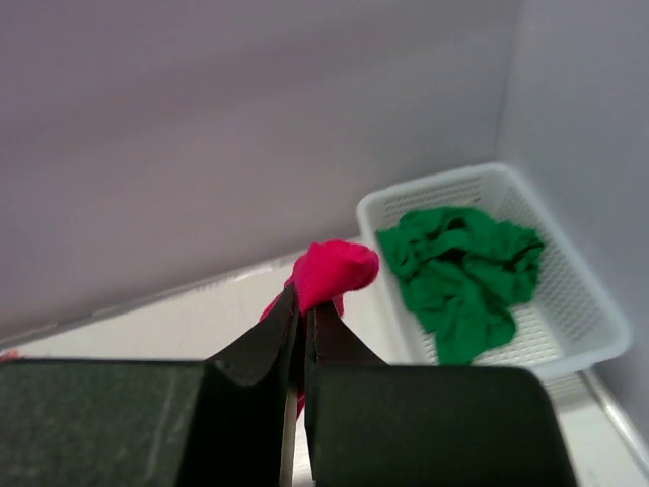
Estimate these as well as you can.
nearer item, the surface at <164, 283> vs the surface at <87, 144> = The surface at <87, 144>.
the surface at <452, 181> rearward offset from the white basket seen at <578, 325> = 14 centimeters.
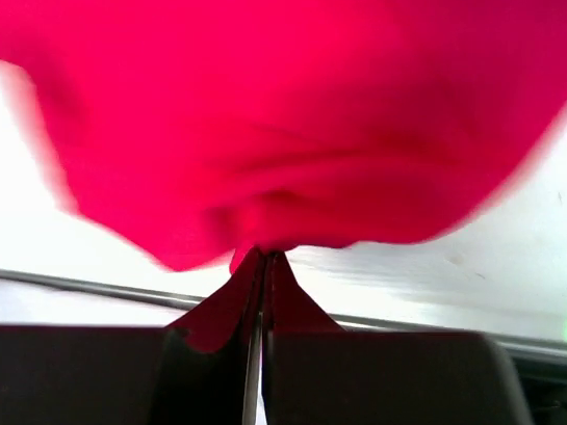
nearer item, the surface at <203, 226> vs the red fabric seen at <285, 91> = The red fabric seen at <285, 91>.
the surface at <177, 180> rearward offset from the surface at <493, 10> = 7 centimeters.
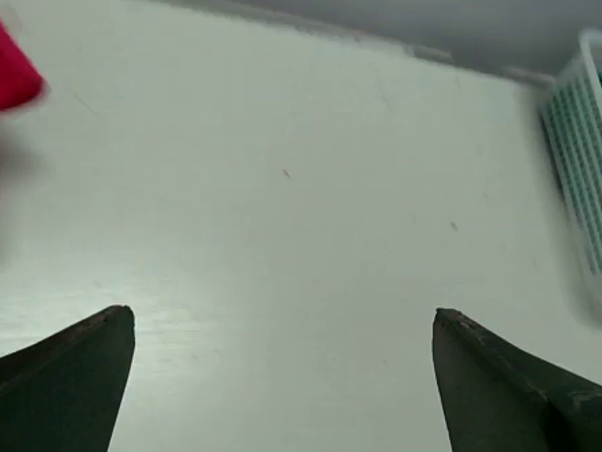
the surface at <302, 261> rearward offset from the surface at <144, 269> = 7 centimeters.
